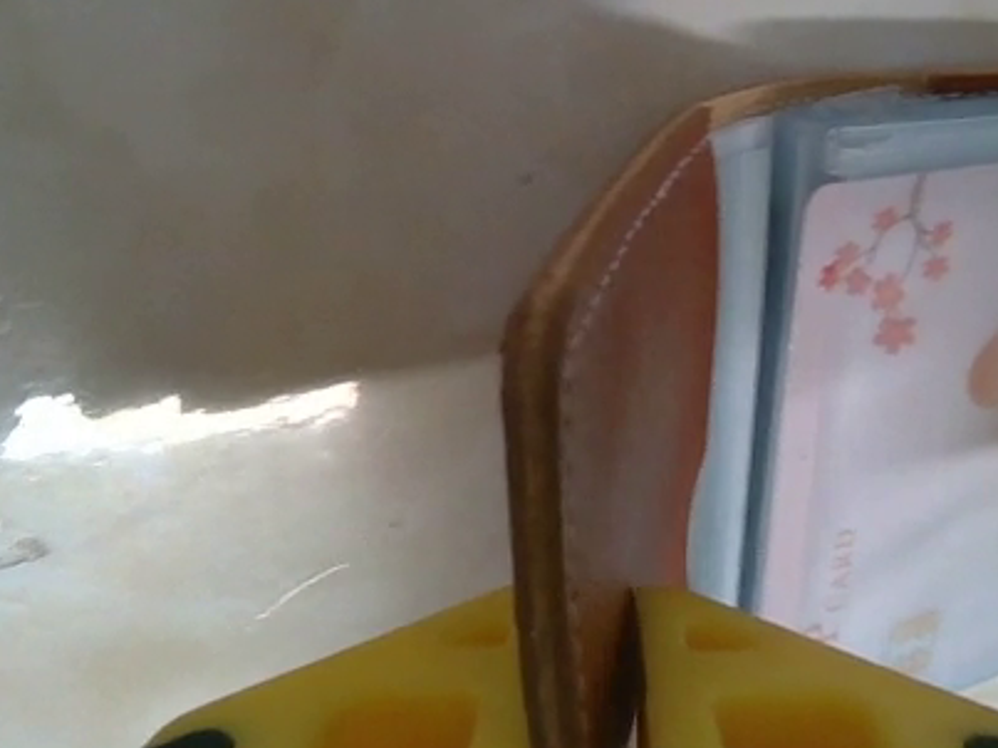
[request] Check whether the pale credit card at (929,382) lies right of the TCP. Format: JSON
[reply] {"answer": true}
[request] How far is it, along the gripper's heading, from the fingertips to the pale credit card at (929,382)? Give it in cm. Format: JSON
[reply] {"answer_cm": 3.9}
